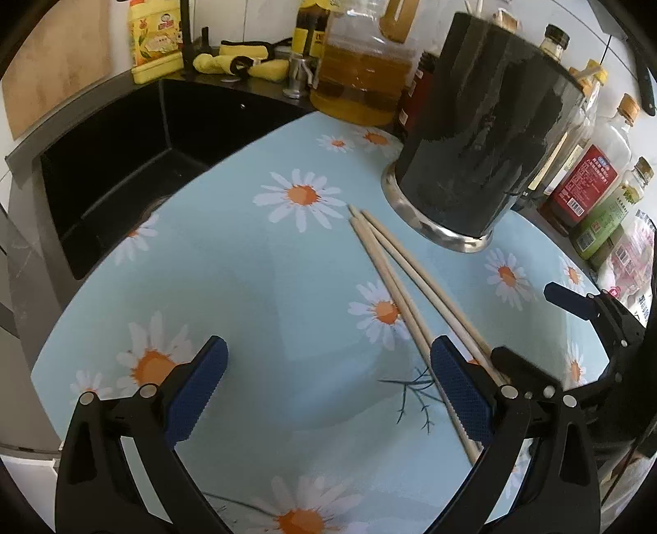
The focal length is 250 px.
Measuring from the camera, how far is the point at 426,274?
0.539 ft

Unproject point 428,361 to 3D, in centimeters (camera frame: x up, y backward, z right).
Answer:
(-5.5, -13.1, 5.8)

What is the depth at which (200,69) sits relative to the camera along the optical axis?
1.070ft

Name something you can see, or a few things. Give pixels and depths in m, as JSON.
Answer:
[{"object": "chopsticks", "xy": [400, 284], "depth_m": 0.156}, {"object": "daisy cloth", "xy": [246, 288], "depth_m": 0.136}]

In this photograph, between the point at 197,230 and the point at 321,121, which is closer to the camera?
the point at 197,230

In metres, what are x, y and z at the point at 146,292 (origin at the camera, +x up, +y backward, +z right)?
(-0.015, -0.121, -0.107)

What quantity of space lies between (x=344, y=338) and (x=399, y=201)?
0.120m

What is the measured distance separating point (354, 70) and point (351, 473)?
13.28 inches

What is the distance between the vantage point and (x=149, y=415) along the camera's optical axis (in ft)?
0.168

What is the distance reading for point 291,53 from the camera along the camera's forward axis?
274mm

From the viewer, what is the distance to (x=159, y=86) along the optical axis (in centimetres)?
33.6

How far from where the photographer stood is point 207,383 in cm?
8.9

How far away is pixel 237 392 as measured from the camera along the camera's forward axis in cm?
10.6

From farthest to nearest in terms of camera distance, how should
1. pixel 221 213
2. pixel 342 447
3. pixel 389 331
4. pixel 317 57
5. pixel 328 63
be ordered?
pixel 317 57, pixel 328 63, pixel 221 213, pixel 389 331, pixel 342 447

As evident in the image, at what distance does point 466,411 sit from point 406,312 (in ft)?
0.253

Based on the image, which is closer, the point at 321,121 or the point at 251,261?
the point at 251,261

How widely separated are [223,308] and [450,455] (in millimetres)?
154

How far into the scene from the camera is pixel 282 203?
0.575ft
